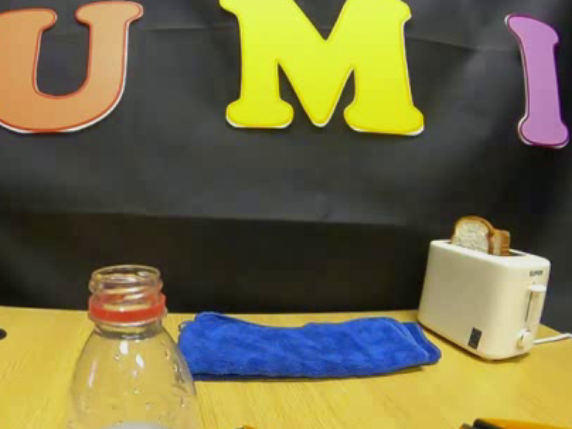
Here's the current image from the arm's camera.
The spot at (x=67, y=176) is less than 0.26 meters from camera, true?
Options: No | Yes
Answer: No
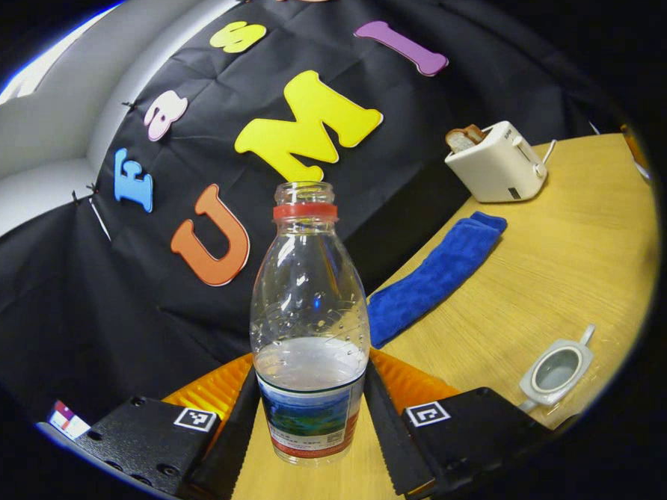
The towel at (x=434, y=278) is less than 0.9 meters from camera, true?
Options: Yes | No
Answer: Yes
